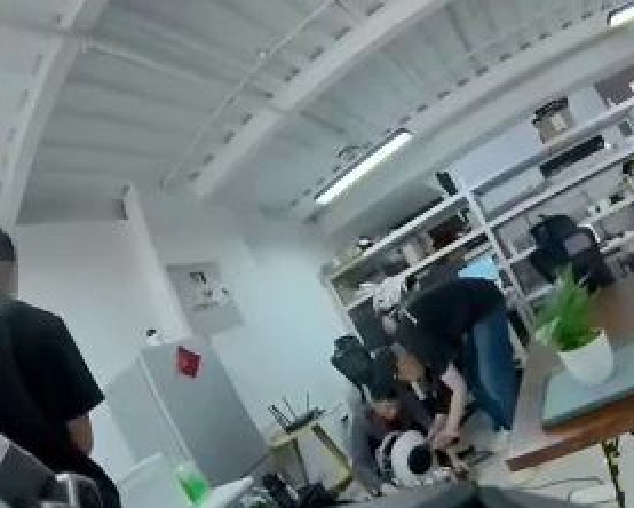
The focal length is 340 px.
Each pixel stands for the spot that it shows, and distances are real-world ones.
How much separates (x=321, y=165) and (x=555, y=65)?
9.273 feet

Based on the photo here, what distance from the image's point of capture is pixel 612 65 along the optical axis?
262.5 centimetres

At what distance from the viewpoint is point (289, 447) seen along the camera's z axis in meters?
2.37

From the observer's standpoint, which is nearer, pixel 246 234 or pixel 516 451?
pixel 516 451

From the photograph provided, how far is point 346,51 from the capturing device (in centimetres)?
227.1

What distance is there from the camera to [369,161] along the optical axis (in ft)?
10.63

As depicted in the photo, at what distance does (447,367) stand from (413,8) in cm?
218.7

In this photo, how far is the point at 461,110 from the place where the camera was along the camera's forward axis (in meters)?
3.34

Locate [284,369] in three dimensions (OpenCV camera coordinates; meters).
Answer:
(-0.308, 0.964, 2.997)

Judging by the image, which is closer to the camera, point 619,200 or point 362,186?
point 619,200

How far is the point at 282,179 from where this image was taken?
391.7 cm

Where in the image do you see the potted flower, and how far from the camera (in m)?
(575, 328), 0.446 m

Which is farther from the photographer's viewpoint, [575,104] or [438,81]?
[575,104]

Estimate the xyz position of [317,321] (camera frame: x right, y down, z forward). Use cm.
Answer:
(-1.8, 70.1, 373.2)

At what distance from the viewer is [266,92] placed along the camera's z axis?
264.3 centimetres

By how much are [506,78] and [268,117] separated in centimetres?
232.4

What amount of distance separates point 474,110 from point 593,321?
3.48 m

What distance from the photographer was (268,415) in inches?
102.17
